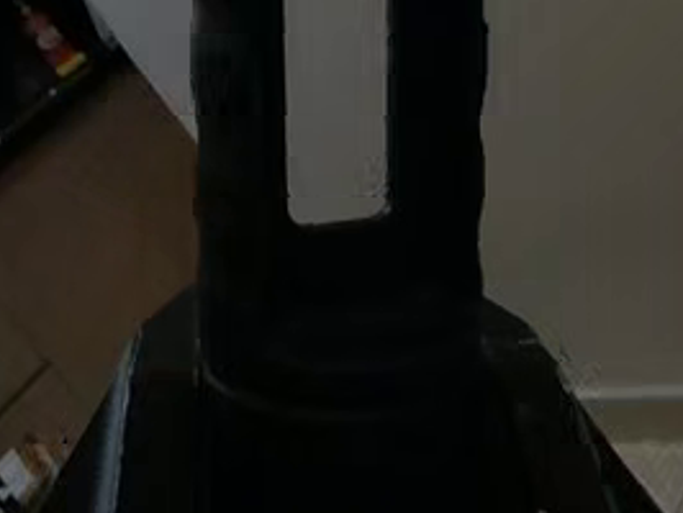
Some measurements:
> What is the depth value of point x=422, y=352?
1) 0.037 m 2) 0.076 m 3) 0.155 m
2
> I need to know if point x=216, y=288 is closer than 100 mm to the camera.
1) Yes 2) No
1
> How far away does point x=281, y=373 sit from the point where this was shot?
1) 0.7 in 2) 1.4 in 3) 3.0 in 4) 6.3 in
3
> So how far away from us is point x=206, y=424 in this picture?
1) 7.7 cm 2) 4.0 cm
1
